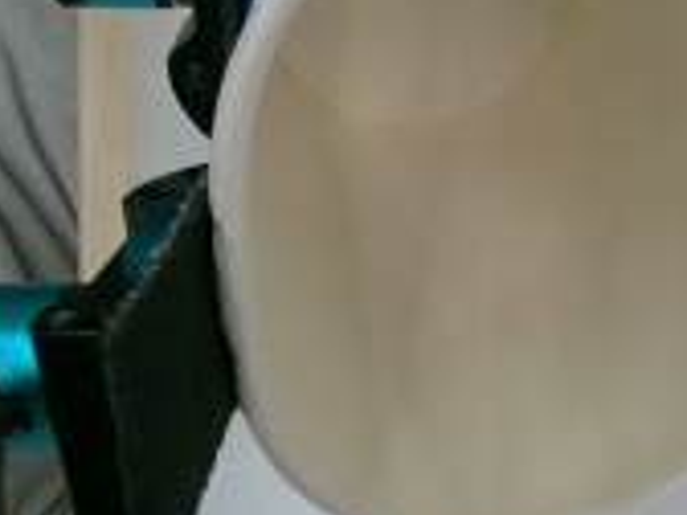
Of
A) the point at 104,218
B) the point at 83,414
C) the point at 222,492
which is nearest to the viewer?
the point at 83,414

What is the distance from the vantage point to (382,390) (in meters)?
0.114

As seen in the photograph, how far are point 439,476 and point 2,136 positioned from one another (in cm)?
26.9

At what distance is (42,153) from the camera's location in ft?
1.108

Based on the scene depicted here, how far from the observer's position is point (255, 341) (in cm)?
9.5

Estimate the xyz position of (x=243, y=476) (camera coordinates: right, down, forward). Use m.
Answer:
(-0.022, 0.049, 0.203)

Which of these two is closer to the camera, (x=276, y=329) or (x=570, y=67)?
(x=276, y=329)

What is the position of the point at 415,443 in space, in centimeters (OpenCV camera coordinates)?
(0.9, 2.3, 11.1)

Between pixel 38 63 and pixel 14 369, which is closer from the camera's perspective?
pixel 14 369

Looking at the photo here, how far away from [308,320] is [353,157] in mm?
45

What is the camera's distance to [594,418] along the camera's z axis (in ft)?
0.384

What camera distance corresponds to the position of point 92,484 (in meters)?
0.078

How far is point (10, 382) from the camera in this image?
0.084 meters

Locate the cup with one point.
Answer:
(529, 190)

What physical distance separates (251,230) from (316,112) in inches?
2.18

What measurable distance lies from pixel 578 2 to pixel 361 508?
0.080m

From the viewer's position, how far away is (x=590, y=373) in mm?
121

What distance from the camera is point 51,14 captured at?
34.1cm
